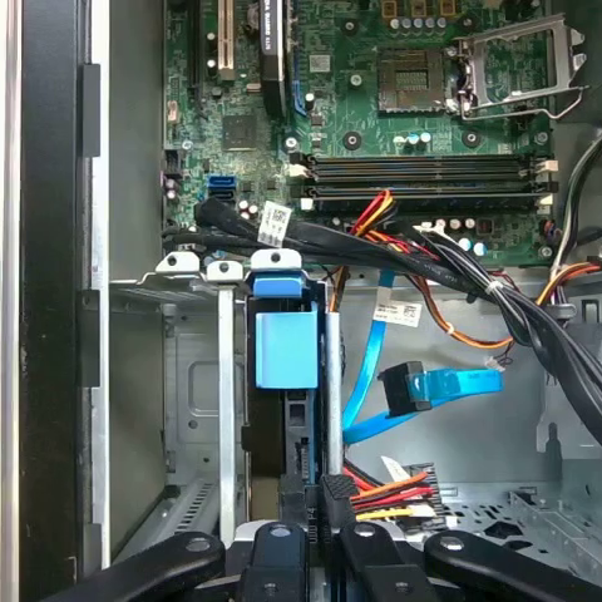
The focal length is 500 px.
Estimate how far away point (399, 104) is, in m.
0.314
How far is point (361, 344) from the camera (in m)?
0.322
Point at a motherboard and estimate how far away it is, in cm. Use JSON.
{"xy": [307, 105], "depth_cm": 31.5}
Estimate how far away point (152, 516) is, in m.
0.271
